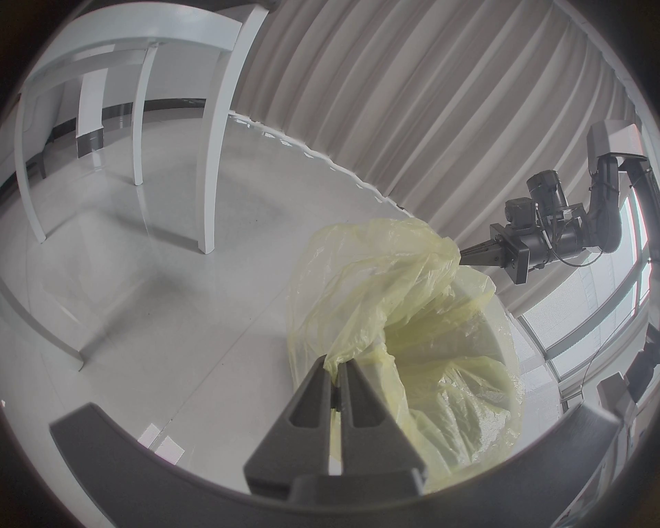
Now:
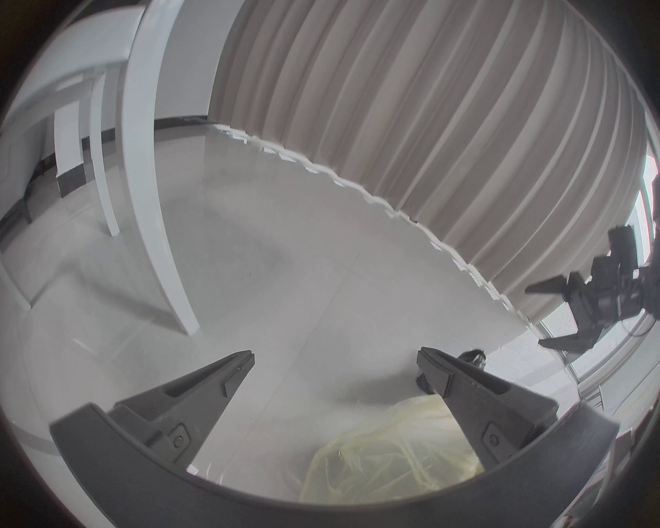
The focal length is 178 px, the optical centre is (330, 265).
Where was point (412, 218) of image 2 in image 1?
[399, 204]
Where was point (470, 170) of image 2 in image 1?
[453, 164]
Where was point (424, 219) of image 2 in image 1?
[409, 206]
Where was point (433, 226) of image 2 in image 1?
[417, 213]
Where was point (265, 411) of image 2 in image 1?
[262, 315]
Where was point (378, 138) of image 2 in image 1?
[372, 130]
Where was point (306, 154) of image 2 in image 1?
[305, 141]
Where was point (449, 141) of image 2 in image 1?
[434, 136]
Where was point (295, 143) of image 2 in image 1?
[295, 131]
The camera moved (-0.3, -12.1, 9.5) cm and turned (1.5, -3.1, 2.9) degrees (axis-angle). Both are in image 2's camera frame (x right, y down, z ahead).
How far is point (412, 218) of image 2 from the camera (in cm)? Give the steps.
Match in image 1: (399, 204)
Lens distortion: too large to triangulate
Depth by eye ≈ 107.0 cm
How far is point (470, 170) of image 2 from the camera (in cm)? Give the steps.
Match in image 1: (453, 164)
Lens distortion: too large to triangulate
Depth by eye ≈ 79.1 cm
